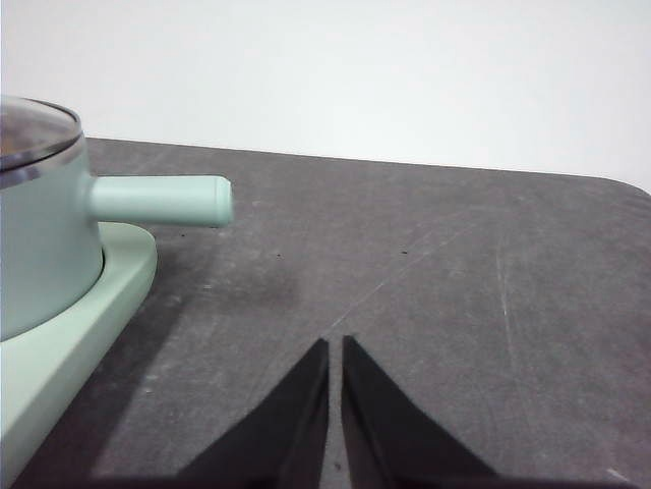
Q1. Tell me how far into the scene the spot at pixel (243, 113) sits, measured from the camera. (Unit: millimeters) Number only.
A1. 705

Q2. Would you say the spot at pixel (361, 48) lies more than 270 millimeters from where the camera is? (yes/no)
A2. Yes

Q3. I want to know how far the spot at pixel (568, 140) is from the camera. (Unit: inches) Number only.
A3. 27.6

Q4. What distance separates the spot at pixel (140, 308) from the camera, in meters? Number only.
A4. 0.359

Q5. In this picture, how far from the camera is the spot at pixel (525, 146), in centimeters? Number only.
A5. 70.8

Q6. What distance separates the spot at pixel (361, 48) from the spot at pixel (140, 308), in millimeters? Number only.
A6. 481

